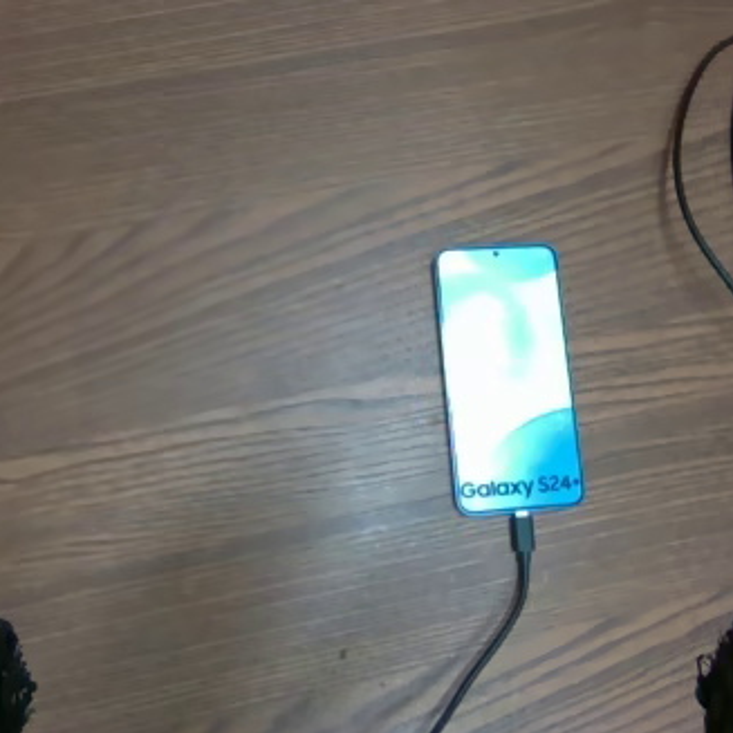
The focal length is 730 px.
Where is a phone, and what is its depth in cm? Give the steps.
Location: (496, 281)
Edge pixels: (495, 246), (521, 509)
Span in the image = sqrt((521 - 495)^2 + (509 - 246)^2) = 264 px
Real span ≈ 15.6 cm
Depth = focal length * real span / span in the image = 730 * 15.6 / 264 = 43.1 cm
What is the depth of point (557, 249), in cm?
45.1
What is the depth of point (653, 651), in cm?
41.8
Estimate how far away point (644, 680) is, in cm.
41.5
